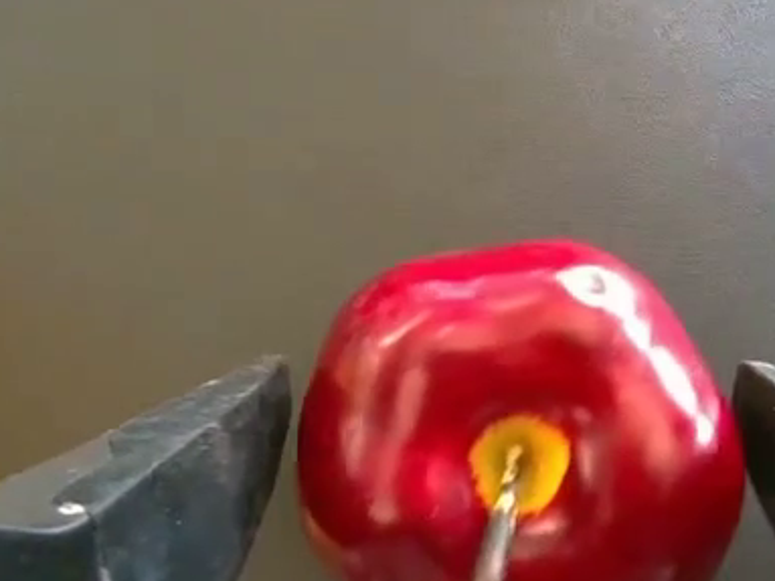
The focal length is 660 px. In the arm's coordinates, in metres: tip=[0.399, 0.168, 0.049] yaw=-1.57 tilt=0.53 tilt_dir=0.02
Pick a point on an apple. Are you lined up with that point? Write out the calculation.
Apple: pixel (519, 442)
Spot straight below the gripper: (509, 396)
Offset right in the picture ~ 0.000 m
Offset up in the picture ~ -0.007 m
Picture right, in the arm's axes = (cos(yaw), sin(yaw)) = (cos(-1.57), sin(-1.57)) = (0.001, -1.000)
Picture up, in the arm's axes = (-sin(yaw), cos(yaw)) = (1.000, 0.001)
Move = offset right * picture right + offset up * picture up = 0.000 * (0.001, -1.000) + (-0.007) * (1.000, 0.001) = (-0.007, 0.000) m
Goal = tip + move = (0.399, 0.168) + (-0.007, 0.000) = (0.392, 0.168) m
Length of the move = sqrt((-0.007)**2 + 0.000**2) = 0.007 m
Lined up (within 0.02 m)? 0.007 < 0.02, so yes
